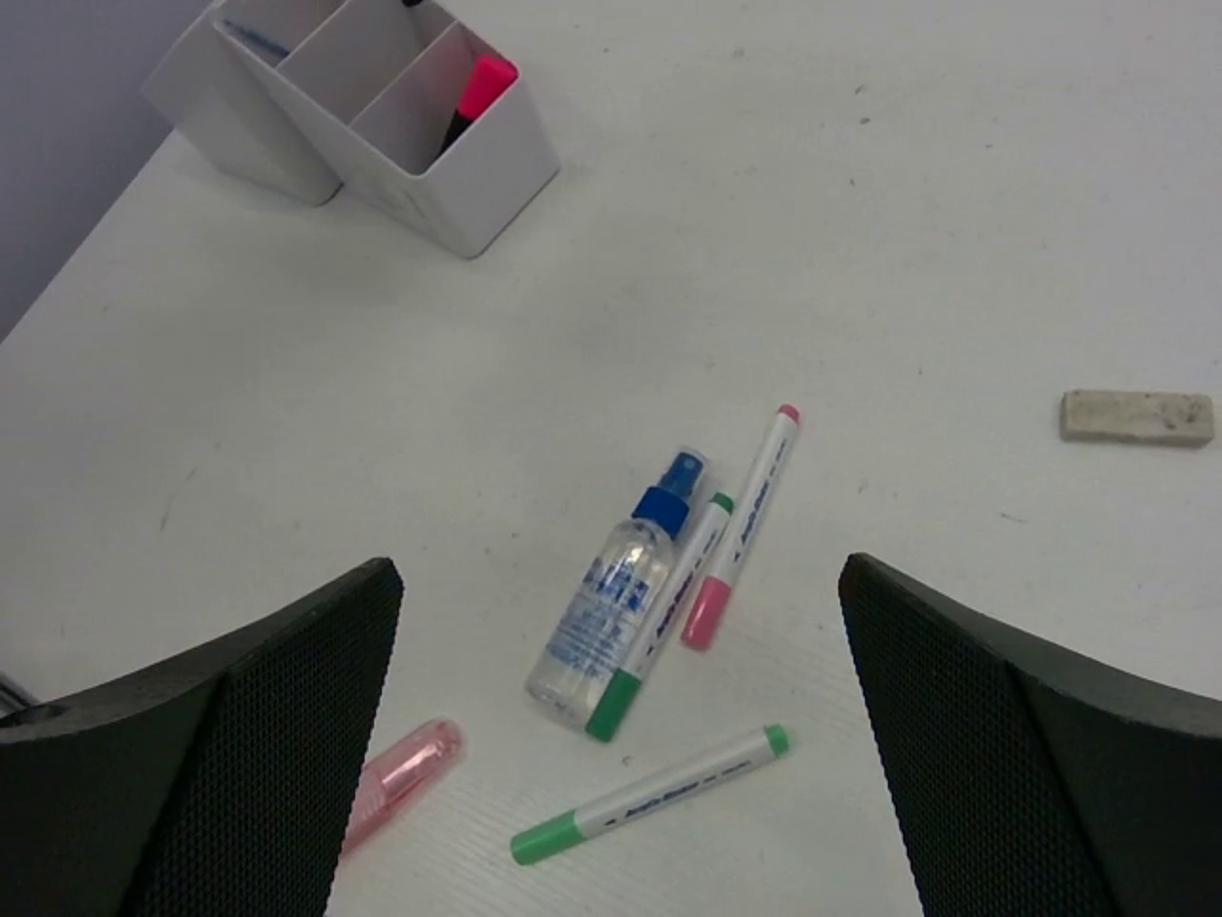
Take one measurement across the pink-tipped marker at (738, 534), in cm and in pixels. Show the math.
Real size ≈ 12.3 cm
Endpoints: (692, 646), (792, 405)
Size in the image = sqrt((792 - 692)^2 + (646 - 405)^2) = 261 px
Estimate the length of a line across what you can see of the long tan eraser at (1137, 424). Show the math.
Real size ≈ 2.2 cm
Endpoints: (1136, 442), (1139, 392)
Size in the image = sqrt((1139 - 1136)^2 + (442 - 392)^2) = 50 px
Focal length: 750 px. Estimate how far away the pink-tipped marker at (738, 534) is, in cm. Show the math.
Depth = focal length * real size / size in the image = 750 * 12.3 / 261 = 35.3 cm
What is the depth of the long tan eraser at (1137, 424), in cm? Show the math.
Depth = focal length * real size / size in the image = 750 * 2.2 / 50 = 33.0 cm
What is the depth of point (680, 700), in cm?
32.2
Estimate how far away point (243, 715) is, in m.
0.089
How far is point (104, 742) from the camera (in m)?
0.066
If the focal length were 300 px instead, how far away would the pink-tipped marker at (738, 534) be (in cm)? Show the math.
Depth = focal length * real size / size in the image = 300 * 12.3 / 261 = 14.1 cm
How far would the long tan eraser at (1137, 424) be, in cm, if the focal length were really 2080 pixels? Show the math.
Depth = focal length * real size / size in the image = 2080 * 2.2 / 50 = 91.5 cm
